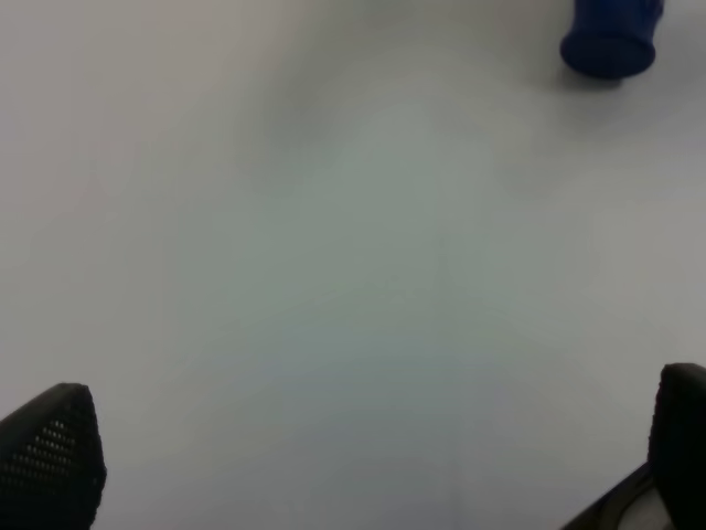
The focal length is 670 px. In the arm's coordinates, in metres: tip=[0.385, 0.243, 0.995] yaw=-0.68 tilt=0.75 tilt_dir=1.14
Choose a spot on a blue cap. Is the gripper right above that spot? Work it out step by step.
Blue cap: pixel (607, 44)
Spot straight below the gripper: (476, 459)
Gap right in the picture ≈ 0.086 m
Gap up in the picture ≈ 0.205 m
Picture right, in the arm's axes = (cos(yaw), sin(yaw)) = (cos(-0.68), sin(-0.68)) = (0.778, -0.629)
Picture up, in the arm's axes = (-sin(yaw), cos(yaw)) = (0.629, 0.778)
Move = gap right * picture right + gap up * picture up = 0.086 * (0.778, -0.629) + 0.205 * (0.629, 0.778) = (0.196, 0.105) m
Target = tip + move = (0.385, 0.243) + (0.196, 0.105) = (0.581, 0.348) m
Length of the move = sqrt(0.196^2 + 0.105^2) = 0.222 m
Lined up (within 0.02 m)? 0.222 >= 0.02, so no
